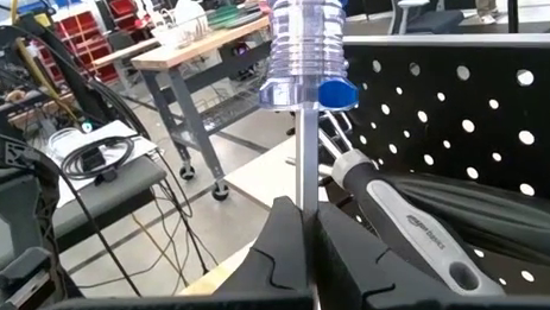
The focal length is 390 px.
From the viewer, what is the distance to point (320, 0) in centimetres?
9.3

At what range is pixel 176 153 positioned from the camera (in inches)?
127.03

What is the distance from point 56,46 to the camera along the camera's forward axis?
1.042 metres

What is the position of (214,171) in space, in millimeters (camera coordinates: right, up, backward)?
(-424, -116, -2707)

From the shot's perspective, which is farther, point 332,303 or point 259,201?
point 259,201

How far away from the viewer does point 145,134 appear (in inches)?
41.95

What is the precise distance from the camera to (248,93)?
10.926 feet

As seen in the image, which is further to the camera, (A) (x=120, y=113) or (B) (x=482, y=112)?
(A) (x=120, y=113)

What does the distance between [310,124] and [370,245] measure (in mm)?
33

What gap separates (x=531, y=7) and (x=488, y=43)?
3224 mm

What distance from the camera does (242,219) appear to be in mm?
2360

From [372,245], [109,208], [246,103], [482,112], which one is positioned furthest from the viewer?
[246,103]

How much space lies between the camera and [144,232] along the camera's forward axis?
2.175m

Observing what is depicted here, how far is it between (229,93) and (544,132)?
3.361 m

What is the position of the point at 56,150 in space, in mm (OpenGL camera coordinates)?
(-579, 13, -1017)

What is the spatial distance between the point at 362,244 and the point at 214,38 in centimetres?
247.5

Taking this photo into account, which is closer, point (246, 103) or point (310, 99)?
point (310, 99)

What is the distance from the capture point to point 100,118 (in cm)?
117.4

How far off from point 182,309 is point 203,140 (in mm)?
2612

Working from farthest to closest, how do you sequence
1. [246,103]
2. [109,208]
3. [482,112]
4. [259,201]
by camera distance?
1. [246,103]
2. [259,201]
3. [109,208]
4. [482,112]

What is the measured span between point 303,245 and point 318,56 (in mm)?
45

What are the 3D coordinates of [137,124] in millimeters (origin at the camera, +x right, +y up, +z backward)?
(-392, 88, -1098)

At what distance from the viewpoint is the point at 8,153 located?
461 millimetres
